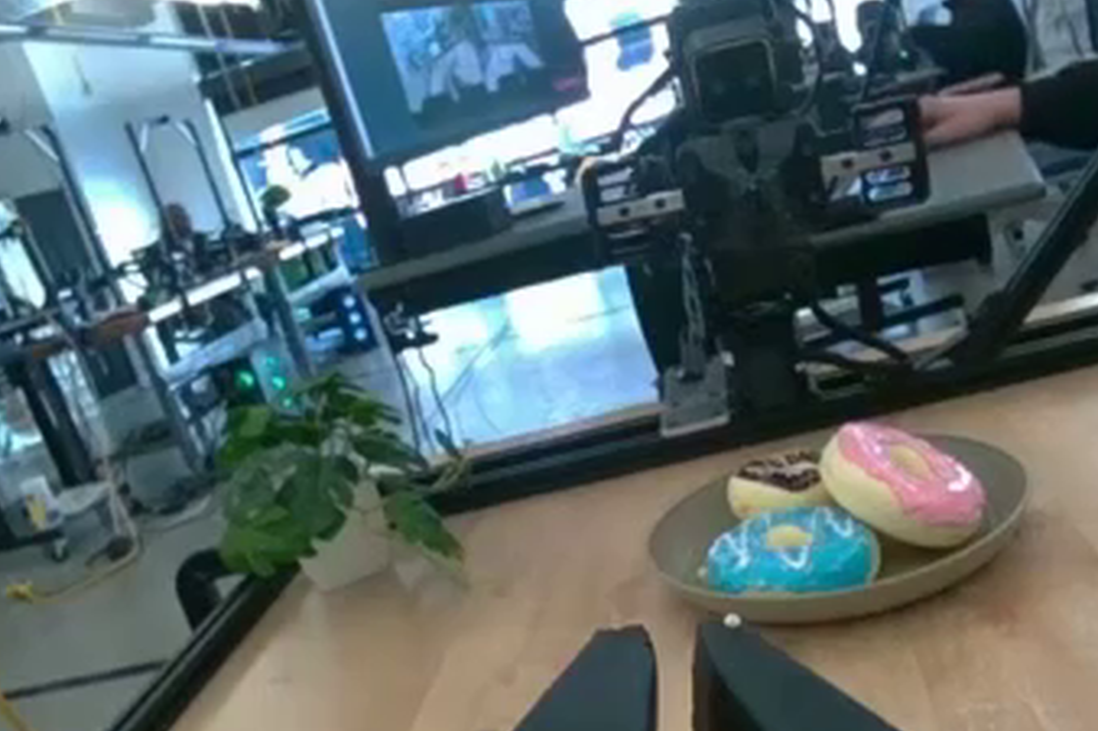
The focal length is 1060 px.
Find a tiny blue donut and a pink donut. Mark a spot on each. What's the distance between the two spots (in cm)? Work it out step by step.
Tiny blue donut: pixel (794, 550), depth ≈ 49.4 cm
Pink donut: pixel (901, 485), depth ≈ 50.4 cm
Offset across the image ≈ 6.2 cm
Depth offset = 50.4 − 49.4 = 1.0 cm
Total distance = √(offset across the image² + depth offset²) = √(6.2² + 1.0²) = 6.3 cm
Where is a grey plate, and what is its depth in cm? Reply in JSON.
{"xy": [917, 570], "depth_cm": 46.3}
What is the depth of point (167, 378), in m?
4.109
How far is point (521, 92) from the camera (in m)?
1.435
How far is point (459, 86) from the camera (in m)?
1.326
